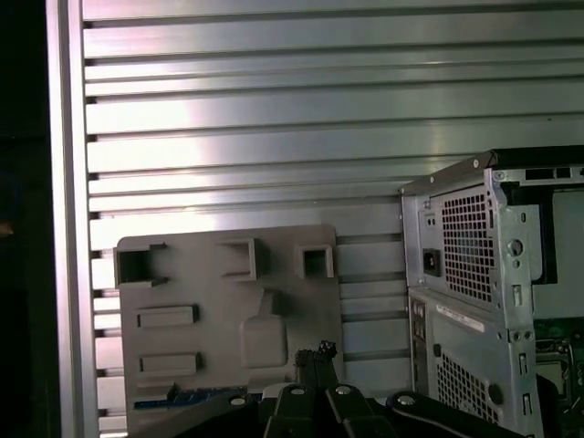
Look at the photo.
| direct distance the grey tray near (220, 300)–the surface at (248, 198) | 106 mm. |
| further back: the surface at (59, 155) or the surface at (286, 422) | The surface at (59, 155). |
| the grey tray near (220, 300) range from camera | 358 mm. |
